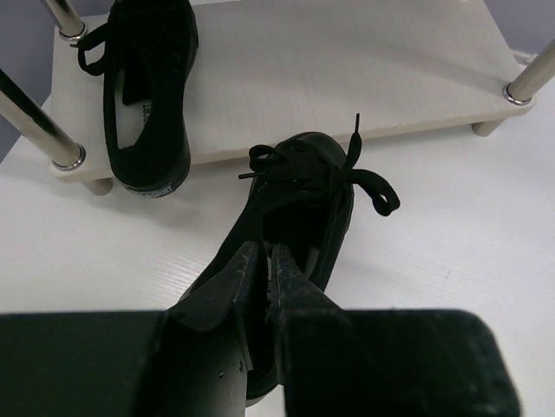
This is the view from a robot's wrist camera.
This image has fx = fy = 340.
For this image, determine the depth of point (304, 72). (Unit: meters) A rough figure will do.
Approx. 0.36 metres.
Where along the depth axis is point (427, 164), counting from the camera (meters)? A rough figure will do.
Approx. 0.40 metres.
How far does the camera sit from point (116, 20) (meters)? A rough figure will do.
Approx. 0.30 metres.
